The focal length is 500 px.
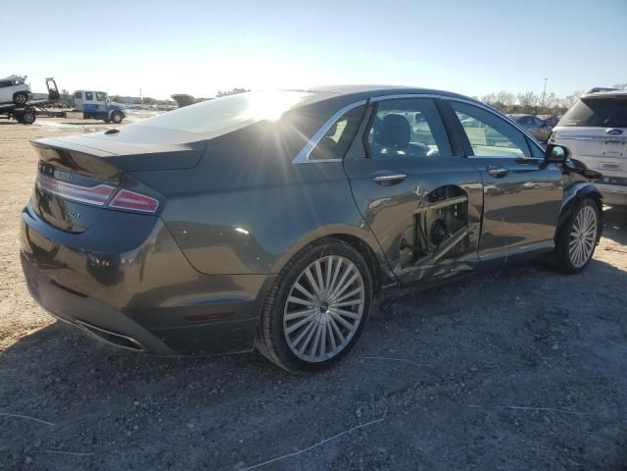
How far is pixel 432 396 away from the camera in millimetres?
2770

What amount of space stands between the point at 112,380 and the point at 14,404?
47 centimetres

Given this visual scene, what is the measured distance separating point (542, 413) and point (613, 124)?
17.7ft

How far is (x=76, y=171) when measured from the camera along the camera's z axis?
245 centimetres

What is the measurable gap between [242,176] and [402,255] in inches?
52.9

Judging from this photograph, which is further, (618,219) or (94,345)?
(618,219)

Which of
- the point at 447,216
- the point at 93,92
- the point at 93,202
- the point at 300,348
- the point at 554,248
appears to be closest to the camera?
the point at 93,202

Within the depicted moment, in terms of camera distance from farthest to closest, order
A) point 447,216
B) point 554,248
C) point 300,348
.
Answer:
point 554,248
point 447,216
point 300,348

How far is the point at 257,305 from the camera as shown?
258 cm

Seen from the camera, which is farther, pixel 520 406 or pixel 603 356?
pixel 603 356

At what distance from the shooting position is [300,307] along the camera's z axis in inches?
112

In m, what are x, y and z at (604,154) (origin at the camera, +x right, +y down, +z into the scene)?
(3.83, -1.06, 6.54)

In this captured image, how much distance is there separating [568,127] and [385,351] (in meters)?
5.42

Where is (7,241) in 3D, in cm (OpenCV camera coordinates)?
(-311, 6, 505)

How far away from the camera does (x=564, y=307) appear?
13.3ft

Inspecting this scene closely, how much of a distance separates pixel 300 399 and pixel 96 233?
1368mm

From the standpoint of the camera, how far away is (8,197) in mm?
7223

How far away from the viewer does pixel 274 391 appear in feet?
9.18

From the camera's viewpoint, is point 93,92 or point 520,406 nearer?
point 520,406

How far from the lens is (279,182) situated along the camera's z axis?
8.57 ft

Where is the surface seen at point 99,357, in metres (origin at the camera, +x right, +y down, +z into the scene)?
(-1.29, 0.73, 2.99)

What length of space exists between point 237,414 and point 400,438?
2.73 feet

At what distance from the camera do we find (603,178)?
6.47 m
